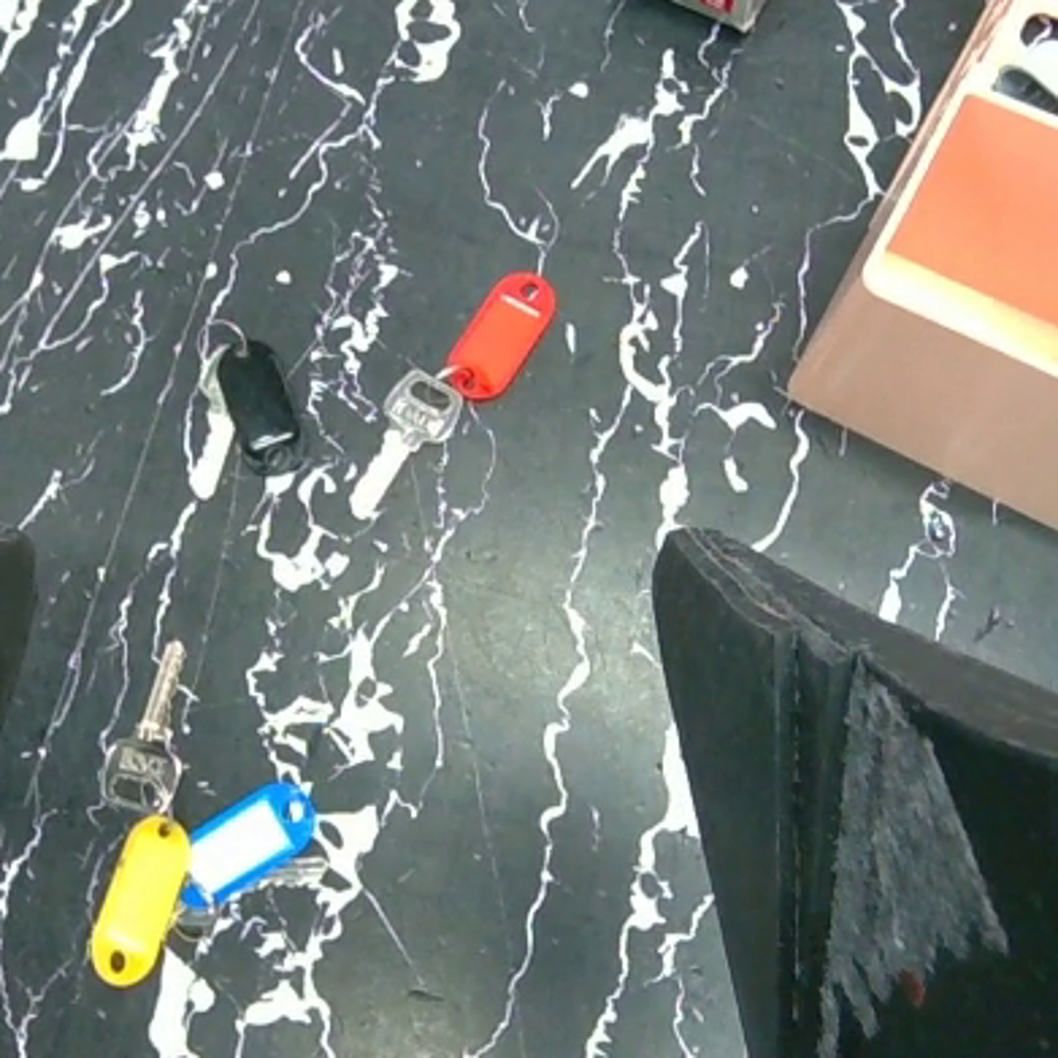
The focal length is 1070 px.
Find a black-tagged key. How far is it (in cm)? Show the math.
Position in the image: (250, 377)
Endpoints: (239, 347), (284, 472)
Apparent span = √((284 − 239)² + (472 − 347)²) = 133 px
Physical span ≈ 4.5 cm
Distance from the camera = focal length × physical span / apparent span = 1070 × 4.5 / 133 = 36.2 cm
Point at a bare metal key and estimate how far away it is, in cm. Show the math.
Position in the image: (142, 775)
Endpoints: (132, 810), (174, 642)
Apparent span = √((174 − 132)² + (810 − 642)²) = 173 px
Physical span ≈ 5.2 cm
Distance from the camera = focal length × physical span / apparent span = 1070 × 5.2 / 173 = 32.2 cm
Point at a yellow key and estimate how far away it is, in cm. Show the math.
Position in the image: (147, 878)
Endpoints: (112, 984), (169, 821)
Apparent span = √((169 − 112)² + (984 − 821)²) = 173 px
Physical span ≈ 4.8 cm
Distance from the camera = focal length × physical span / apparent span = 1070 × 4.8 / 173 = 29.7 cm
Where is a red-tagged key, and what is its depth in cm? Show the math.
Position in the image: (515, 315)
Endpoints: (463, 394), (539, 280)
Apparent span = √((539 − 463)² + (394 − 280)²) = 137 px
Physical span ≈ 4.8 cm
Distance from the camera = focal length × physical span / apparent span = 1070 × 4.8 / 137 = 37.5 cm
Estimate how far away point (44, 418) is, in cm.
37.1
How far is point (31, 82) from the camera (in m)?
0.41
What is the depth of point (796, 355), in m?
0.34
